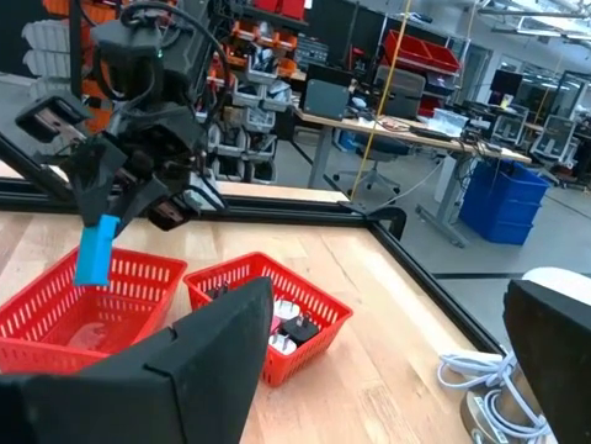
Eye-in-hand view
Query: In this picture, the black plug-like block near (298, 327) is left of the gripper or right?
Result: left
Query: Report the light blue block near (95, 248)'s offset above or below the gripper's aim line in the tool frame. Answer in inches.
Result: 3.3 down
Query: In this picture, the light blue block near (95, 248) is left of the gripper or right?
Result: left
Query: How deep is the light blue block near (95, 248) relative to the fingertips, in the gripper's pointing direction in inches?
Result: 8.5
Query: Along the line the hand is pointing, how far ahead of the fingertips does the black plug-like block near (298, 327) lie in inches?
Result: 10.0
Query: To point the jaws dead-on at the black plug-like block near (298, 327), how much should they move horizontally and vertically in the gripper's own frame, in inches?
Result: 2.4 to the left and 7.4 down
